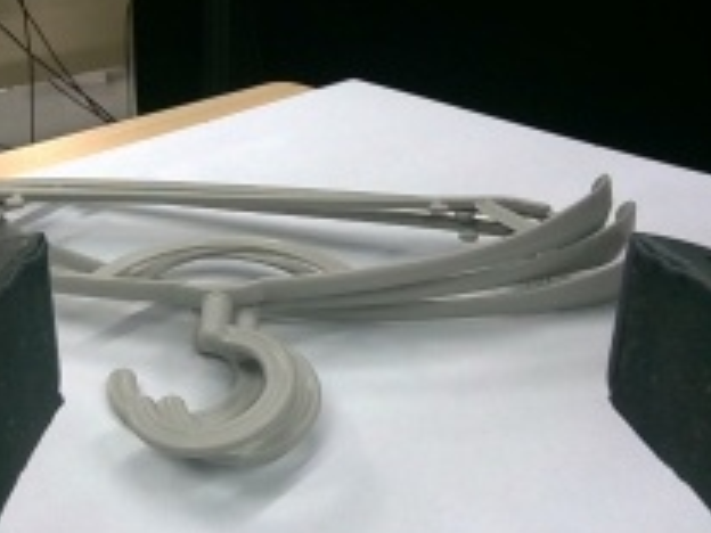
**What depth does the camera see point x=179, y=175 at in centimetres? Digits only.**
50.1

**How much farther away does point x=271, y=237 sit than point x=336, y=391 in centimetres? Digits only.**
11.2

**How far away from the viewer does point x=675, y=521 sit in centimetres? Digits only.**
27.9

